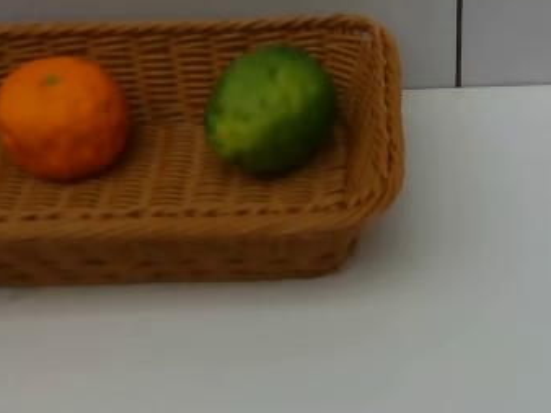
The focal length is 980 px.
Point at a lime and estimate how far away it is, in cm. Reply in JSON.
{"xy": [273, 102], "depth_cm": 55.9}
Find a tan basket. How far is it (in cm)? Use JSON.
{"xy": [171, 216], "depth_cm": 49.2}
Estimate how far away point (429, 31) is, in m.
0.661
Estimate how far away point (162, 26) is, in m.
0.615
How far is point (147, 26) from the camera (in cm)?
61.5
